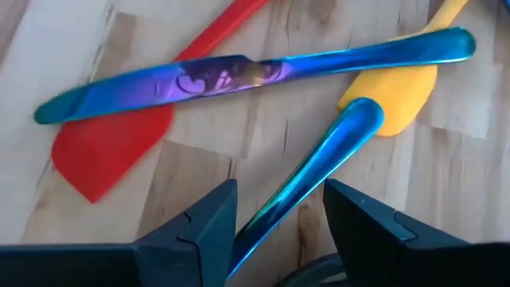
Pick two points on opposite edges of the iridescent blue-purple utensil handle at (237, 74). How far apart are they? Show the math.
Physical size ≈ 22.6 cm
Opposite edges: (43, 104), (473, 38)
Size in pixels = √((473 − 43)² + (104 − 38)²) = 435 px
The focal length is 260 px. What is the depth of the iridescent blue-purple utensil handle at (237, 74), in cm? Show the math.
Depth = focal length × physical size ÷ size in pixels = 260 × 22.6 ÷ 435 = 13.5 cm
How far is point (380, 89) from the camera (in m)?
0.14
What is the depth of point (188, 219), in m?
0.07
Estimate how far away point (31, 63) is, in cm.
13.2
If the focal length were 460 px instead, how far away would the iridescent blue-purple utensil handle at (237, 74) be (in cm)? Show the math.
Depth = focal length × physical size ÷ size in pixels = 460 × 22.6 ÷ 435 = 23.9 cm
